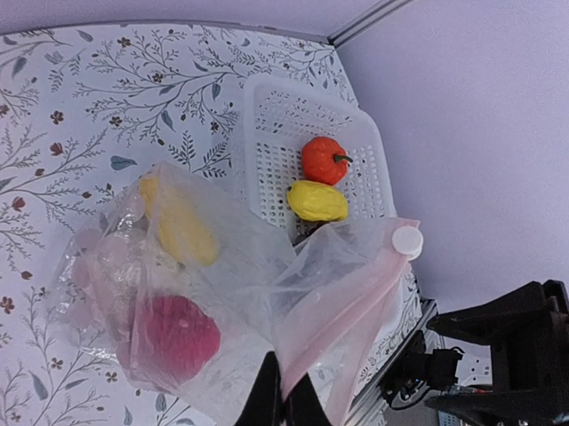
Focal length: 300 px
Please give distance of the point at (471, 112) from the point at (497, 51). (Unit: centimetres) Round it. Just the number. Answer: 15
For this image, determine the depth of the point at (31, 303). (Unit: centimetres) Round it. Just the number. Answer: 22
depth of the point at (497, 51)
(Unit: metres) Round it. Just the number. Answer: 0.45
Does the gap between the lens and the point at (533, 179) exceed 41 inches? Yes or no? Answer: no
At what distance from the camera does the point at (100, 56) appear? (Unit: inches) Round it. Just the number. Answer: 12
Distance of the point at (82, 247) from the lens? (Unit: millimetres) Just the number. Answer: 266
